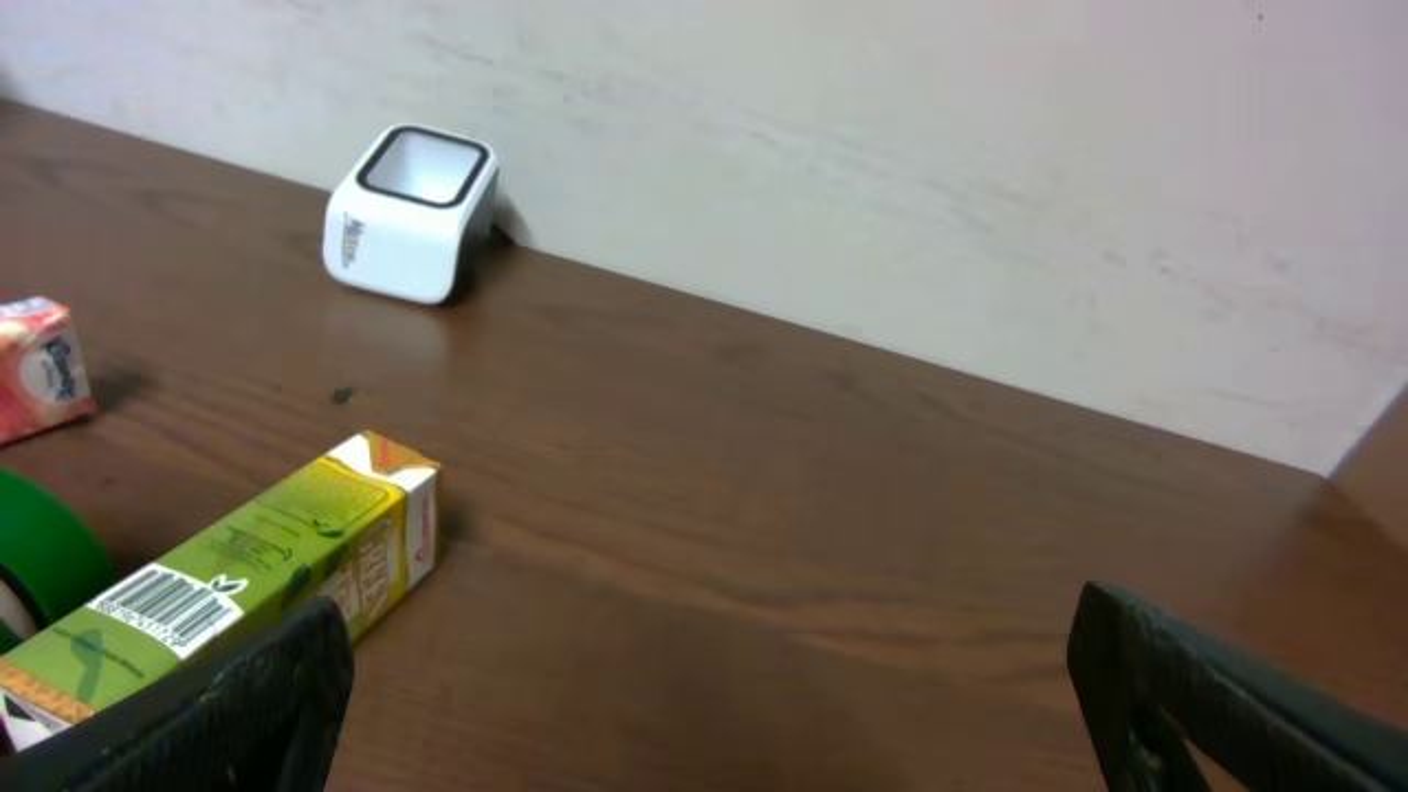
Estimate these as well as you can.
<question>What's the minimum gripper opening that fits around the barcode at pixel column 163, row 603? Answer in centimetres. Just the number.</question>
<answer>1.8</answer>
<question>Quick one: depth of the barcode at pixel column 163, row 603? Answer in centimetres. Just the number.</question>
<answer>19.6</answer>
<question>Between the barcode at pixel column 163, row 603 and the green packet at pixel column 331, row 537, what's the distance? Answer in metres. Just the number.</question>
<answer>0.047</answer>
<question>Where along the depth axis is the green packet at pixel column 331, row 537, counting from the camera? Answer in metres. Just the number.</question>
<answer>0.231</answer>
